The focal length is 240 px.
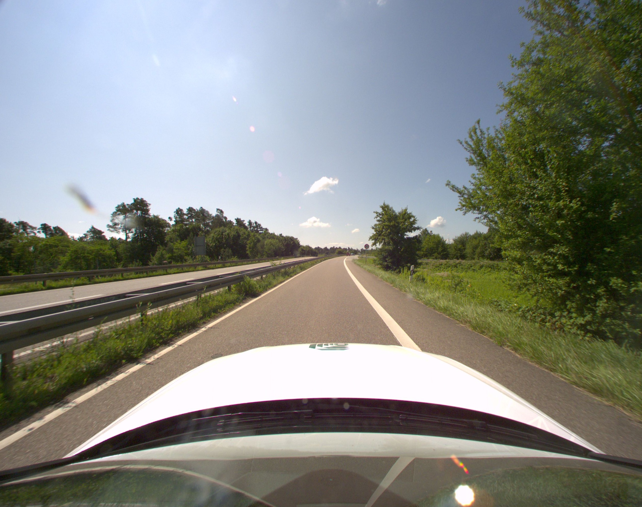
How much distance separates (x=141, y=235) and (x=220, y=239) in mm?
22448

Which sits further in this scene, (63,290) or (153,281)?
(153,281)

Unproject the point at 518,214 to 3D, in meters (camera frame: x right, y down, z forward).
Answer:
(4.76, -0.91, 5.93)

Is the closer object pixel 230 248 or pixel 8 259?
pixel 230 248

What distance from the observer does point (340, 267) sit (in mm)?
25723

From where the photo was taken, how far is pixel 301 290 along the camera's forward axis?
9.80m

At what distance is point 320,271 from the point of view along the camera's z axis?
20.0m

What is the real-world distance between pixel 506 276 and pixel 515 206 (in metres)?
1.80

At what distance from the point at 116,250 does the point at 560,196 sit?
268ft

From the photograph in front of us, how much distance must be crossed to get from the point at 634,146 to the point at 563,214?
4.02 ft

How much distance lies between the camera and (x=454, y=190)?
7.95m

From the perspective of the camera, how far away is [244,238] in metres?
71.1

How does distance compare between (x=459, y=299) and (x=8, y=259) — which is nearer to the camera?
(x=459, y=299)

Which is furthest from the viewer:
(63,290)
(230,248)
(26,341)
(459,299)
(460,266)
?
(230,248)

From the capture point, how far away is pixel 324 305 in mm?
7046

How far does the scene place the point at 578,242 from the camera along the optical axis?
174 inches

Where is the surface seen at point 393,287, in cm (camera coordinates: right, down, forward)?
(294, 153, 1042)

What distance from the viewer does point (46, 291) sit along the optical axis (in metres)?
9.99

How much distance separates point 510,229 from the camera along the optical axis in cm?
594

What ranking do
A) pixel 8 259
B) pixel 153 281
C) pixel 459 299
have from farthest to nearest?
pixel 8 259
pixel 153 281
pixel 459 299

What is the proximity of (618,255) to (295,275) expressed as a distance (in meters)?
14.2

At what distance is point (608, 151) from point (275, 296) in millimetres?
8509

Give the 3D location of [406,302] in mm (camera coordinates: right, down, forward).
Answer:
(2480, 1514, 7374)
